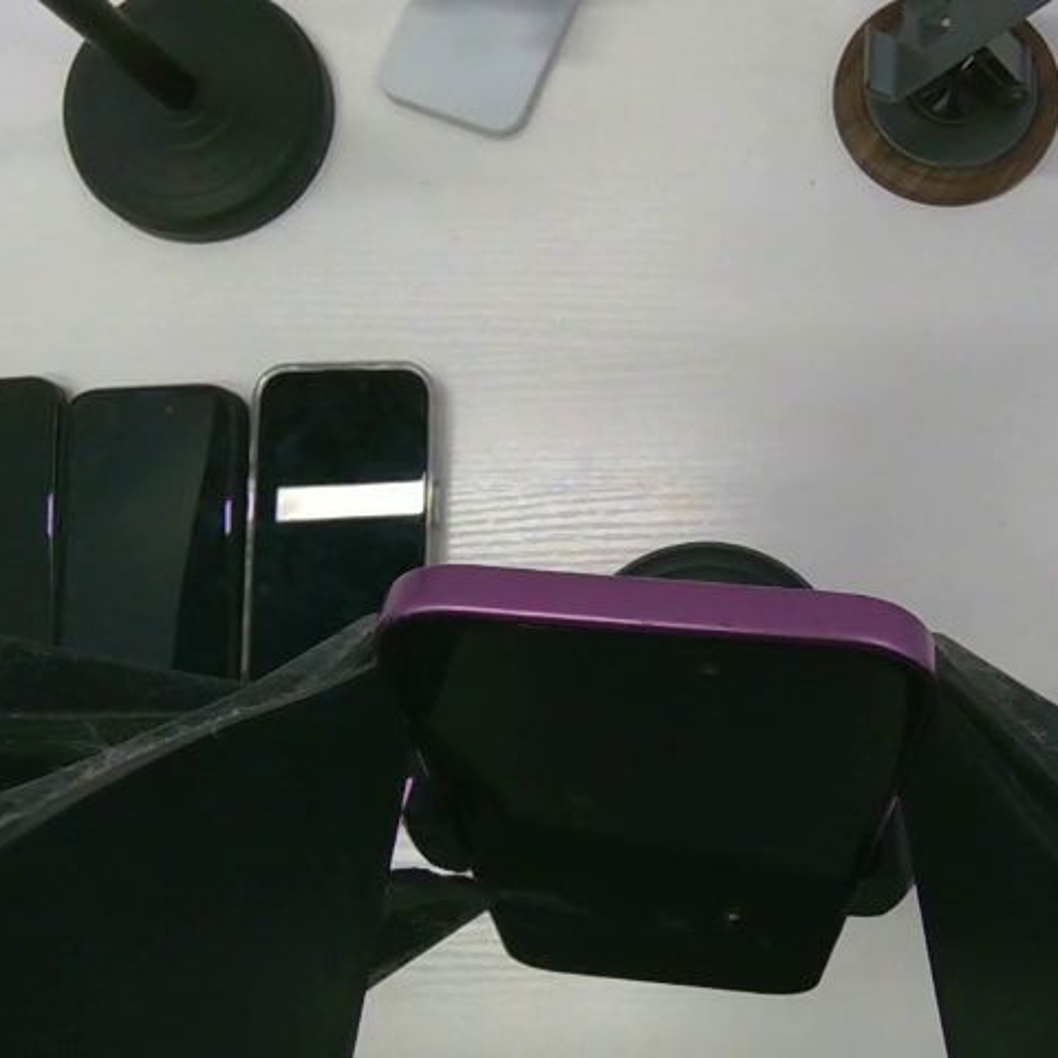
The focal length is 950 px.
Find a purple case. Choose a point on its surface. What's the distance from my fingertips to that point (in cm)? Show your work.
Where the fingertips would meet: pixel (653, 641), depth ≈ 14.9 cm
Purple case: pixel (576, 600), depth ≈ 11.2 cm
Forward = object depth - fingertip depth = 11.2 - 14.9 = -3.7 cm
Right of the fingertips ≈ -0.8 cm
Down from the fingertips ≈ -0.9 cm
Straight-line distance = sqrt(forward^2 + right^2 + down^2) = sqrt((-3.7)^2 + (-0.8)^2 + (-0.9)^2) = 3.9 cm
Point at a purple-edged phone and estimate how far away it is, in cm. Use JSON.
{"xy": [616, 695], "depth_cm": 12.1}
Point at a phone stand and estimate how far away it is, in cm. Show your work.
Position in the image: (199, 89)
Opposite edges: (65, 121), (331, 121)
Size in the image = 331 - 65 = 266 px
Actual size ≈ 11.3 cm
Depth = focal length * actual size / size in the image = 950 * 11.3 / 266 = 40.4 cm
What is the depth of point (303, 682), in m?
0.109
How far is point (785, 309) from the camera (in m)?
0.391
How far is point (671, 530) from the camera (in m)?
0.383
